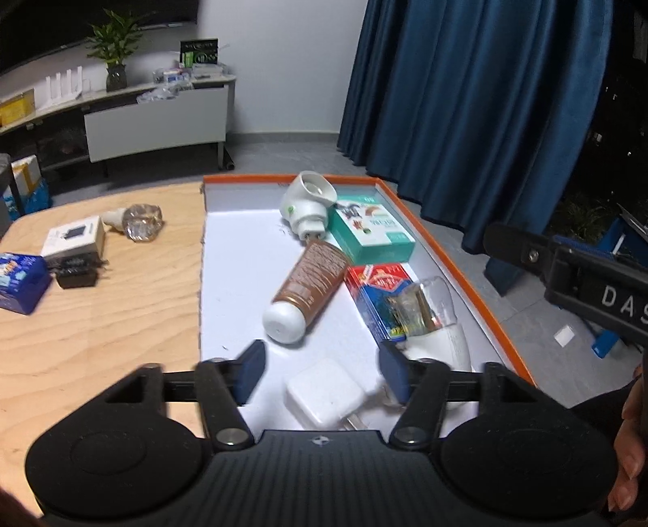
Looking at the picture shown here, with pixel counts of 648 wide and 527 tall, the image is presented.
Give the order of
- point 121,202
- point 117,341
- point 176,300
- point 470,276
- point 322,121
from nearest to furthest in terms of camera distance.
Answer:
point 117,341
point 176,300
point 121,202
point 470,276
point 322,121

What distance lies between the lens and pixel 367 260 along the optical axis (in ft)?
1.024

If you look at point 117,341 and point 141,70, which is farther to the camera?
point 141,70

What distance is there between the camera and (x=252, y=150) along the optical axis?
157.3 centimetres

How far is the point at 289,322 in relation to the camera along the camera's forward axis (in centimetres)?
21.8

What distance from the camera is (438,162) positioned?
3.732 feet

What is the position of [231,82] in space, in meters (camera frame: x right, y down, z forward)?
(-0.413, -0.874, 1.106)

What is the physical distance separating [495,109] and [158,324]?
1.219 metres

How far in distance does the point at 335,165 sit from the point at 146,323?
151.7cm

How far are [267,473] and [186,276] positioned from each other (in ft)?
0.854

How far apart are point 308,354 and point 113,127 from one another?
3.998 feet

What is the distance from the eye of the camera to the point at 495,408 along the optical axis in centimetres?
6.4

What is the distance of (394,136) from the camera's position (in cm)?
136.6

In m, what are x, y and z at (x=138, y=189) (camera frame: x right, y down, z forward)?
(-0.825, -0.393, 1.119)

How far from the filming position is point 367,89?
1.375 metres

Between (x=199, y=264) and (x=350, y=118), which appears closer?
(x=199, y=264)

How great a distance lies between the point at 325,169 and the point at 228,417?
1.559 metres

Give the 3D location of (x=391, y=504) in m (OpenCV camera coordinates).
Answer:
(0.012, 0.039, 0.040)

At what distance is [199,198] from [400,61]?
1.281 m

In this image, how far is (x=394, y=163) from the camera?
4.788 feet

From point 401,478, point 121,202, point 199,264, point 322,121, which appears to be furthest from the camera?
point 322,121

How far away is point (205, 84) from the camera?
3.341 feet

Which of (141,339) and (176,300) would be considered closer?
(141,339)
